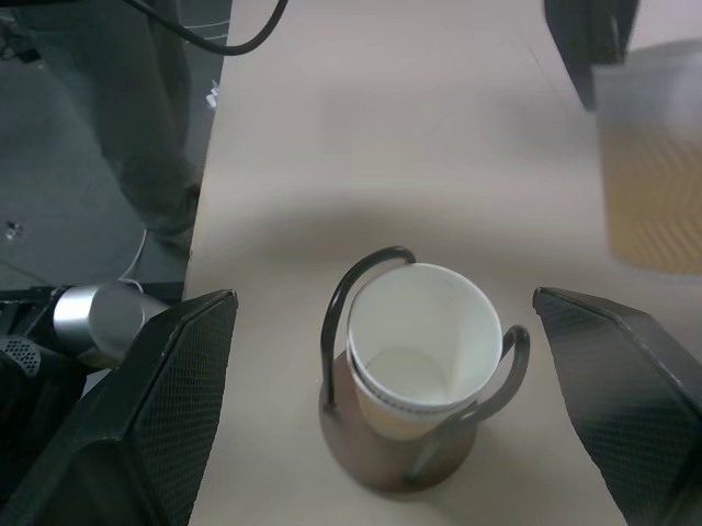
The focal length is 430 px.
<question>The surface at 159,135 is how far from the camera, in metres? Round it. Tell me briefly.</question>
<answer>The camera is separated from the surface at 159,135 by 0.86 metres.</answer>
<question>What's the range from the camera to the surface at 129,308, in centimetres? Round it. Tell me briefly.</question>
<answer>In this image, the depth of the surface at 129,308 is roughly 46 centimetres.</answer>
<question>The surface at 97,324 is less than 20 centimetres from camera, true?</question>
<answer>No.</answer>
